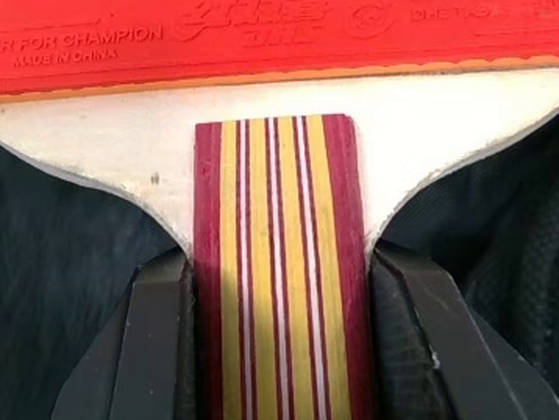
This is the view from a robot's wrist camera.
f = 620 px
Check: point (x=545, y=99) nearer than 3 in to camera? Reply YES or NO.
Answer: NO.
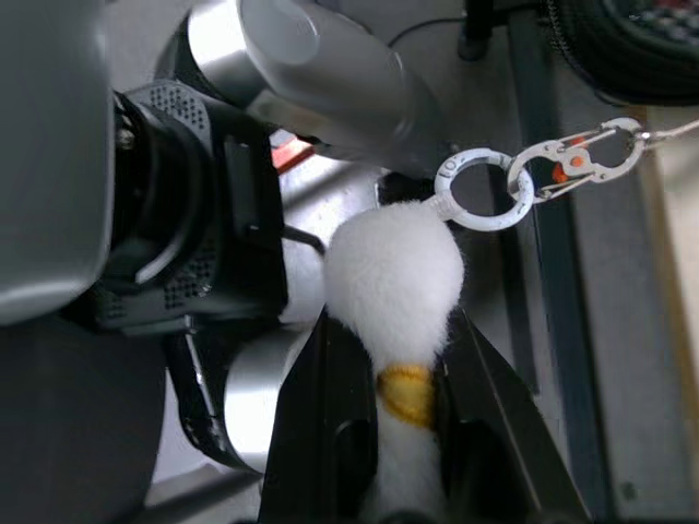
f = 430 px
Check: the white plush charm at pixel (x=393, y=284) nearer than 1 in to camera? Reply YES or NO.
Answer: NO.
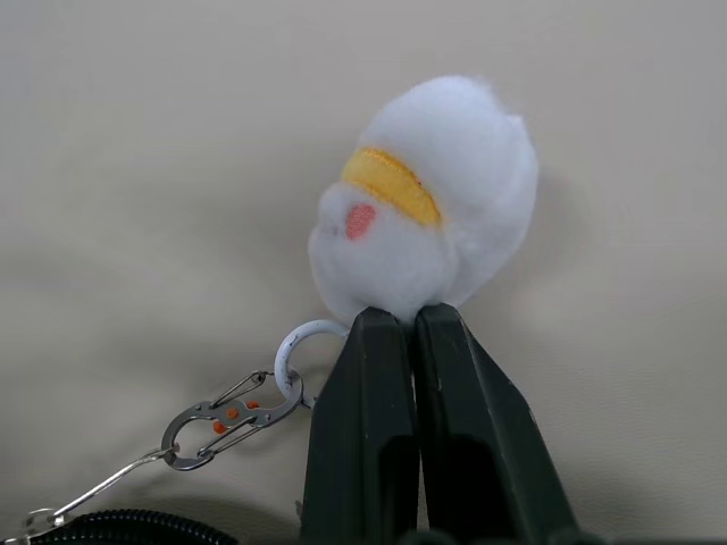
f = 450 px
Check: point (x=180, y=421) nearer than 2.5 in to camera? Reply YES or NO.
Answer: NO.
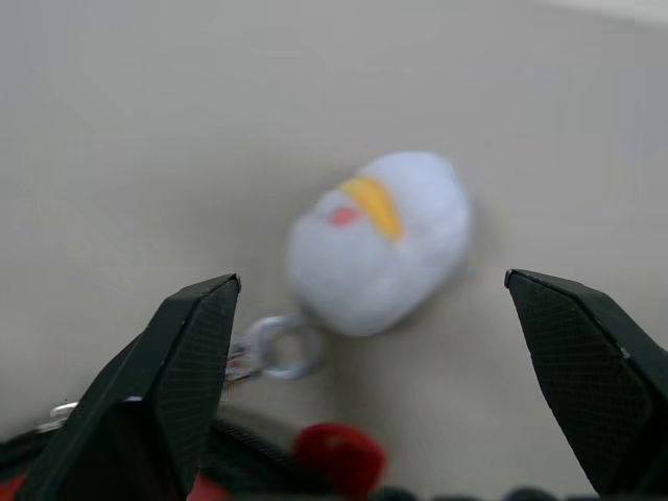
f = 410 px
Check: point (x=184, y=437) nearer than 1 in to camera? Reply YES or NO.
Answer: NO.
